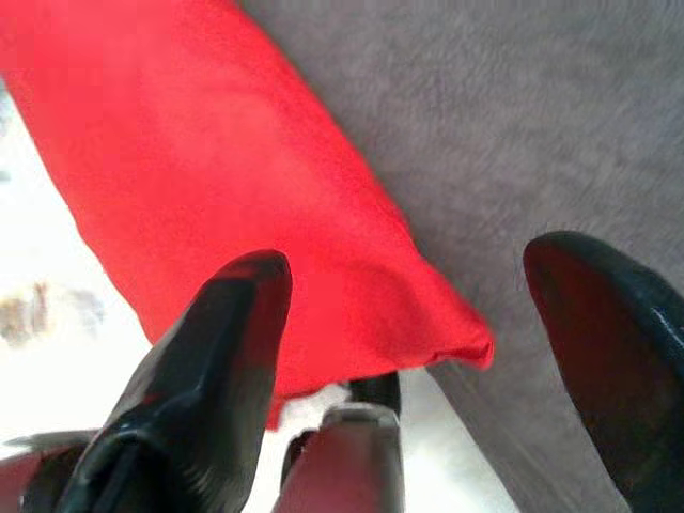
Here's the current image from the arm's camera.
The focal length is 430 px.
- What distance is there between pixel (495, 72) and pixel (197, 19), in millimeters? Roughly is fine. Return JSON.
- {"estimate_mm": 174}
- From the camera's point of view, is pixel (571, 211) or pixel (216, 53) farther away? Return JSON.
- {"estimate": "pixel (216, 53)"}
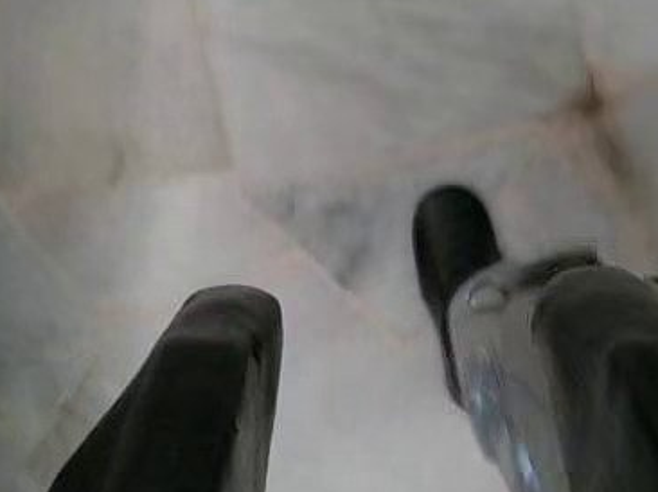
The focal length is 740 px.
- What distance is there between pixel (617, 246) and pixel (394, 31), in millimeters? Roughly is fine. Return JSON.
- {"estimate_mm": 266}
